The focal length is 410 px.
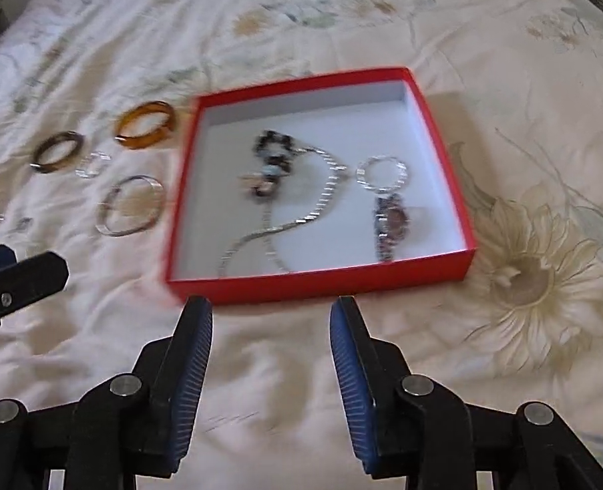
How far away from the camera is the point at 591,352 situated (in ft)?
0.67

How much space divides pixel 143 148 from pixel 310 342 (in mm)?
284

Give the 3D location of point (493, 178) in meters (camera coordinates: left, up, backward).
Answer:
(-0.152, 0.049, -0.298)

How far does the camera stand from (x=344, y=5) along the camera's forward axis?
1.736 feet

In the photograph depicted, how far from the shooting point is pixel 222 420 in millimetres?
233

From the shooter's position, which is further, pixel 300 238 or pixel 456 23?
pixel 456 23

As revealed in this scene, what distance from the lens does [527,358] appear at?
218 mm

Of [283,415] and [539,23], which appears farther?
[539,23]

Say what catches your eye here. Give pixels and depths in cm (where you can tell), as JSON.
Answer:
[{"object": "flowered bedspread", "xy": [561, 181], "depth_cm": 27.7}, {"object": "silver chain", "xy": [305, 221]}, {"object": "amber bangle", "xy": [146, 125]}, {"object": "red box", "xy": [314, 287], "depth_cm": 26.0}, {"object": "dark brown bangle", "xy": [58, 151]}, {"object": "watch", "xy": [390, 227], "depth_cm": 29.5}]

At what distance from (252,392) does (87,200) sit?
0.28 metres

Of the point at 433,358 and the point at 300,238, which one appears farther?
the point at 300,238

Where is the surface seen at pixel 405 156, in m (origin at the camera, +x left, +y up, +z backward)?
(-0.089, 0.074, -0.338)

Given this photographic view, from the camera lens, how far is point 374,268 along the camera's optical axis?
0.25 metres

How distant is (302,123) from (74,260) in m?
0.25

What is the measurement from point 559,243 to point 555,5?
42.6 cm

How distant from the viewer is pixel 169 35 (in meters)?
0.60

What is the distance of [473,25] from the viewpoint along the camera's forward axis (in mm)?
422

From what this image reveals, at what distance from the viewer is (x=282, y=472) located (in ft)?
0.67
